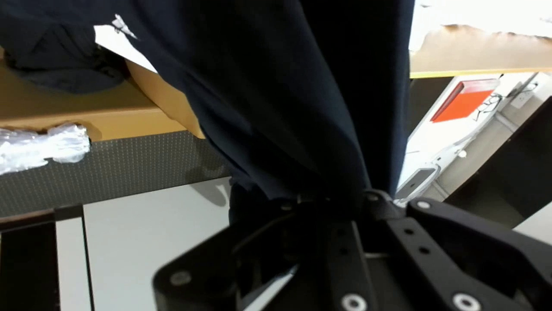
The camera sees the spot at (52, 267) at a depth of 1.80m.
The camera sees the spot at (116, 252) at a depth of 1.88m.
The camera sees the spot at (484, 85) at a depth of 1.60m.
The camera sees the spot at (36, 35) at a depth of 0.71m.
The camera sees the spot at (125, 280) at a depth of 1.80m.
The camera sees the spot at (499, 192) at a depth of 1.93m.
The depth of the spot at (423, 170) is 2.19m.
